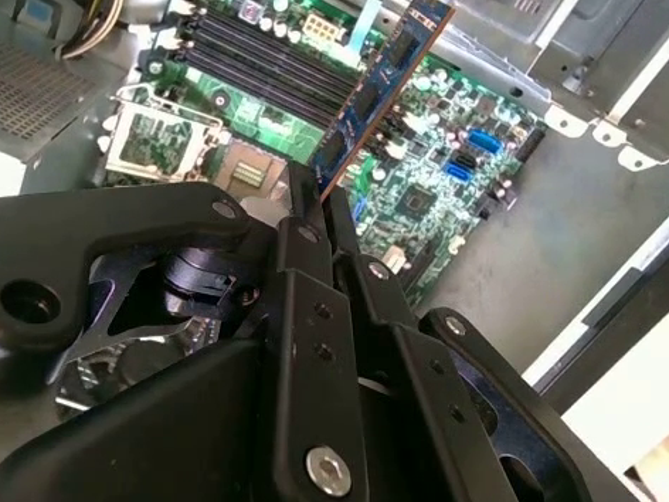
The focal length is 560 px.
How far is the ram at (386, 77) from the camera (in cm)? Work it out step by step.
Actual size ≈ 5.7 cm
Opposite edges: (319, 182), (436, 1)
Size in the image = √((436 − 319)² + (182 − 1)²) = 216 px
Distance = focal length × actual size ÷ size in the image = 560 × 5.7 ÷ 216 = 14.8 cm
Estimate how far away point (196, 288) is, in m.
0.112
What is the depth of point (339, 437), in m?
0.071
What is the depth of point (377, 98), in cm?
15.0
